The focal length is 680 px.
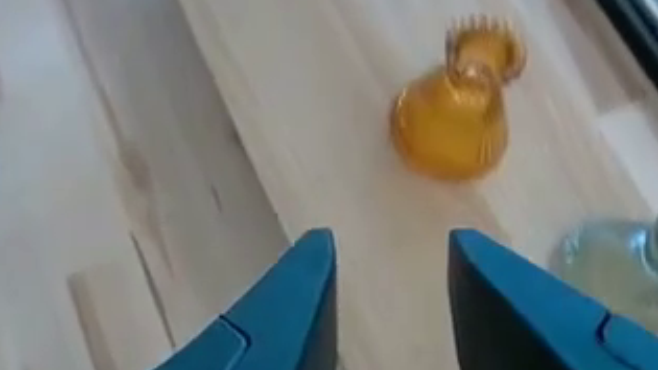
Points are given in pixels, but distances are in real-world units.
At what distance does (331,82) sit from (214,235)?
0.391 feet

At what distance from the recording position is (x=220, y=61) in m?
0.417

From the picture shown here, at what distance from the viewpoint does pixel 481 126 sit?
36.6cm

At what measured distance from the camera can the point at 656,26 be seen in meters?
0.476

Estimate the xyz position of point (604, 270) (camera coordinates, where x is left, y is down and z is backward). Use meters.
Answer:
(-0.144, 0.045, -0.355)

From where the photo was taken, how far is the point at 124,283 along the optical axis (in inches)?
16.31

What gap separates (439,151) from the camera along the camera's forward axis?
0.380 meters

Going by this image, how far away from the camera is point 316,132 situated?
0.404m

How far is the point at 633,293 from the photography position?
0.345 metres

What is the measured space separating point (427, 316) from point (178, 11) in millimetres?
274

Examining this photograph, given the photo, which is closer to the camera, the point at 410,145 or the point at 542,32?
the point at 410,145

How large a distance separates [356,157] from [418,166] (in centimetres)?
3.7

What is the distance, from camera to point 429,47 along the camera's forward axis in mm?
429

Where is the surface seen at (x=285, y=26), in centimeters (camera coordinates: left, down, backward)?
(2.8, -10.1, -42.9)

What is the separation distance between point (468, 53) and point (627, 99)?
198 mm

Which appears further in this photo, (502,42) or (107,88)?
(107,88)

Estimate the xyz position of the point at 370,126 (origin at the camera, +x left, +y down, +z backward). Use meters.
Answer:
(-0.025, -0.035, -0.407)

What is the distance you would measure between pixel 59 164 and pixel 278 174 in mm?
150

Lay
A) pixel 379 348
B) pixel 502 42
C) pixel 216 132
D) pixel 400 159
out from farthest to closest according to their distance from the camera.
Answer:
pixel 216 132 > pixel 400 159 > pixel 379 348 > pixel 502 42

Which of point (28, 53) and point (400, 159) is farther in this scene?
point (28, 53)

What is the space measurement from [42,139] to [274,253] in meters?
0.169

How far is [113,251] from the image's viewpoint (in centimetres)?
42.0

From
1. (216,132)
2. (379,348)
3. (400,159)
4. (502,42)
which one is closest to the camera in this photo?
(502,42)
